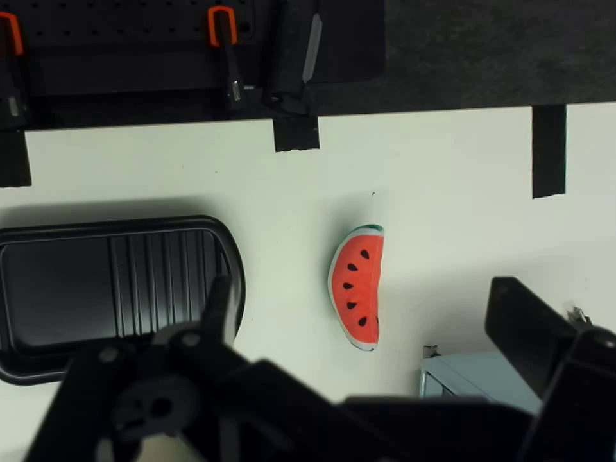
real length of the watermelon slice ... 0.13 m.
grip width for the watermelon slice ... 0.05 m.
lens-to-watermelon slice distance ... 0.50 m.
